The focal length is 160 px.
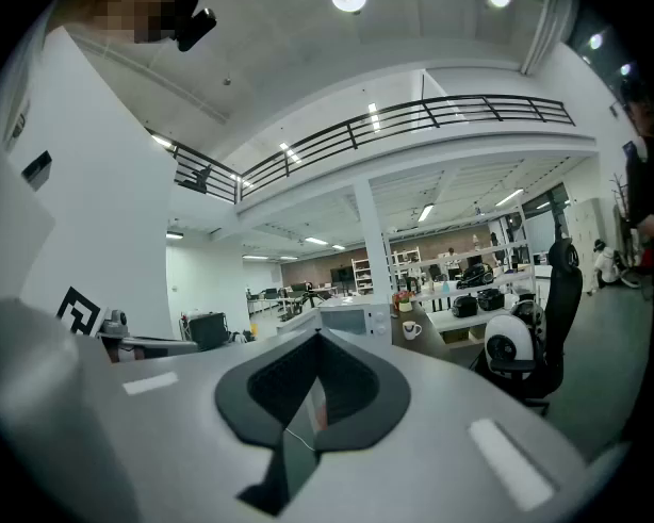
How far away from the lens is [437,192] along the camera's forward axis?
8.979ft

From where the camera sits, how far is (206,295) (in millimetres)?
3041

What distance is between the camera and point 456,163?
5.094ft

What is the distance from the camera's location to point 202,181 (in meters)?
2.355

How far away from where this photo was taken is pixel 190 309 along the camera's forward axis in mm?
2628

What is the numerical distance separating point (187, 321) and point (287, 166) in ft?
10.995

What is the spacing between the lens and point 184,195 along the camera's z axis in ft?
6.099

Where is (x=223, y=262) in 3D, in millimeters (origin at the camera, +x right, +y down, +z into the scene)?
(-2619, 45, 3624)

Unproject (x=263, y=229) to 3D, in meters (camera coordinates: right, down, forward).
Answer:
(-1.455, -0.731, 3.488)

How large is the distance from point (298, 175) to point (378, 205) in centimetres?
197.5

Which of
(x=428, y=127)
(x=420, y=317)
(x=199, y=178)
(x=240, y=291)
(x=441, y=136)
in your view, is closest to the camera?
(x=420, y=317)

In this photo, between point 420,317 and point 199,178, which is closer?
point 420,317

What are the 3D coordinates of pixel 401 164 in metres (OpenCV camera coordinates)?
(0.933, -1.197, 1.719)

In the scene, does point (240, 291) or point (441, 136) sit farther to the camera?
point (240, 291)

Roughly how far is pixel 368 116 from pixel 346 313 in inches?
114.12

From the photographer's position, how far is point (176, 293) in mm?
2428

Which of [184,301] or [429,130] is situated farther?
[184,301]

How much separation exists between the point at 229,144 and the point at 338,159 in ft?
10.473

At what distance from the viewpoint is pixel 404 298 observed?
4.271 ft

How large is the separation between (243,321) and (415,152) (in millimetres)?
4990

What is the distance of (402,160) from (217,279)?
431.5 centimetres

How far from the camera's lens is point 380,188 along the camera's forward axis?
2599 mm

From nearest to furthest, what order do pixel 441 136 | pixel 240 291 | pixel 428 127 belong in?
pixel 441 136 < pixel 428 127 < pixel 240 291
